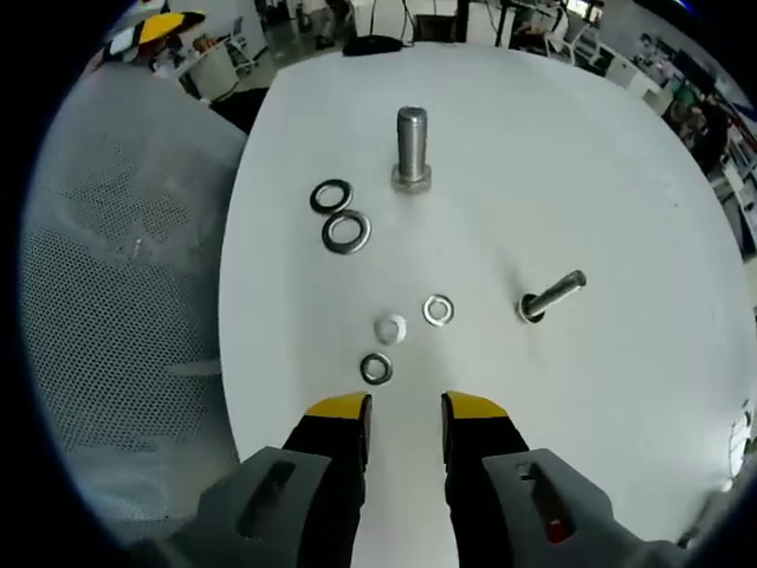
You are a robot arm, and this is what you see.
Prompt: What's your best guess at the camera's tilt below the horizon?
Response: Approx. 69°

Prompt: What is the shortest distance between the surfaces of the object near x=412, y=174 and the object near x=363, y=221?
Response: Approx. 0.03 m

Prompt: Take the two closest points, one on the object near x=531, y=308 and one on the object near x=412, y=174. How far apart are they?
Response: Approx. 0.10 m

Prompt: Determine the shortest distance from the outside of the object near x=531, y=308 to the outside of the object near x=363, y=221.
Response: Approx. 0.11 m

